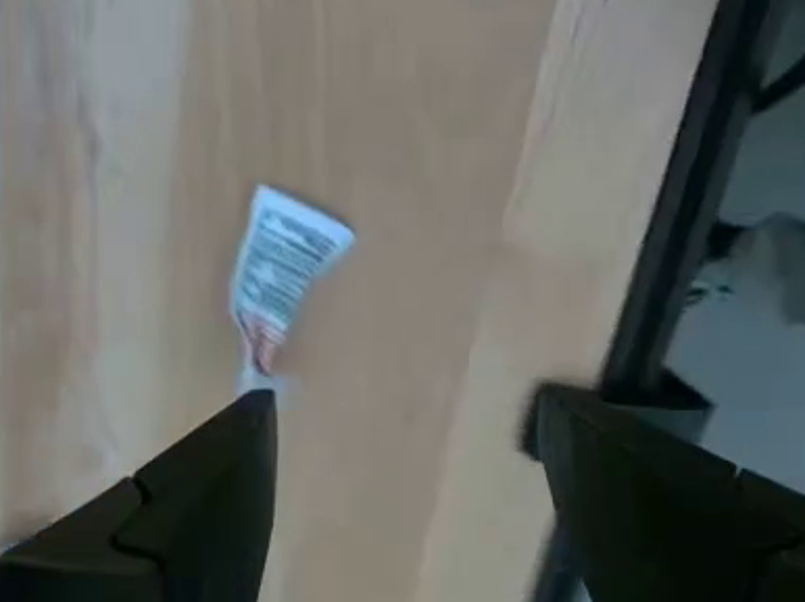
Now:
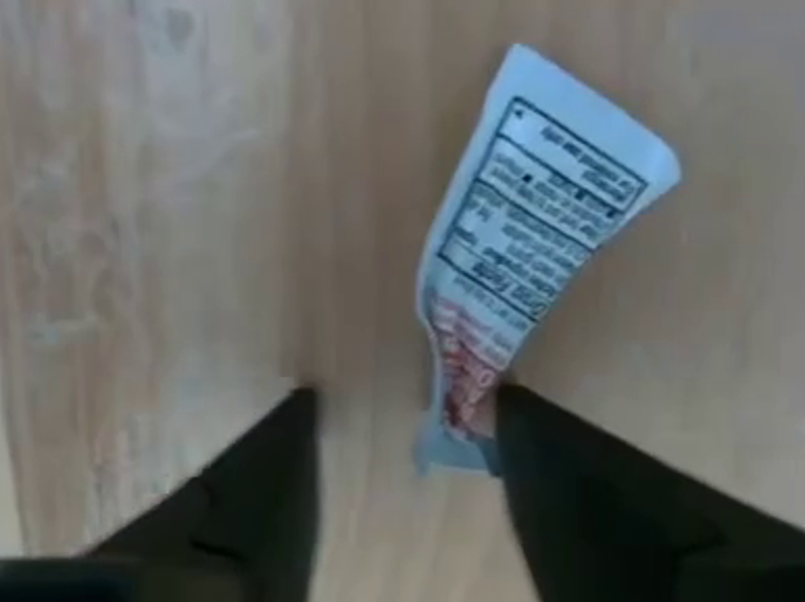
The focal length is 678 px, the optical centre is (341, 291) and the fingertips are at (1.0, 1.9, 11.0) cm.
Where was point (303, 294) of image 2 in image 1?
[171, 305]
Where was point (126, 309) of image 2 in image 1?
[76, 312]
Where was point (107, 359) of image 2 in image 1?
[62, 340]
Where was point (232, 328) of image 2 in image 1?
[133, 324]
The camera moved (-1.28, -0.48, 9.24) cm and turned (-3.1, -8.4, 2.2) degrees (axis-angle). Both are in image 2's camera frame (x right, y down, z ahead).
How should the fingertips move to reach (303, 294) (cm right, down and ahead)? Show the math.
In image 1: (171, 305)
Lens distortion: small
With the camera's turn undone = (171, 305) rotated by (3.1, 8.4, -2.2) degrees = (274, 273)
Shift in x = 274 - 303 = -29 px
Pixels from centre = 274 - 341 = -67 px
Depth = (focal length · move right - pixels from centre · move ahead) / shift = (678 · (-1.28) - (-67) · 9.24) / (-29) = (-867.84 - (-619.08)) / (-29) = -248.76 / (-29) = 8.6 cm
Right of the camera = (x - centre x) · depth / focal length = (303 - 341) · 8.6 / 678 = -0.5 cm
Down from the camera = (y - centre y) · depth / focal length = (294 - 291) · 8.6 / 678 = 0.0 cm
Offset = (right, down, depth) - fingertips = (-0.5, 0.0, 8.6) - (1.0, 1.9, 11.0) = (-1.5, -1.9, -2.4) cm
Would closing now pinch that exact spot? no
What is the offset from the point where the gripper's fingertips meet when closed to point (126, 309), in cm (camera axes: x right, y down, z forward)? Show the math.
In image 1: (76, 312)
Lens distortion: small
With the camera's turn undone = (76, 312) rotated by (3.1, 8.4, -2.2) degrees = (185, 283)
Shift in x = 185 - 126 = 59 px
Pixels from centre = 185 - 341 = -156 px
Depth = (focal length · move right - pixels from centre · move ahead) / shift = (678 · (-1.28) - (-156) · 9.24) / 59 = (-867.84 - (-1441.44)) / 59 = 573.6 / 59 = 9.7 cm
Right of the camera = (x - centre x) · depth / focal length = (126 - 341) · 9.7 / 678 = -3.1 cm
Down from the camera = (y - centre y) · depth / focal length = (309 - 291) · 9.7 / 678 = 0.3 cm
Offset = (right, down, depth) - fingertips = (-3.1, 0.3, 9.7) - (1.0, 1.9, 11.0) = (-4.1, -1.6, -1.3) cm
Would closing now pinch that exact spot? no
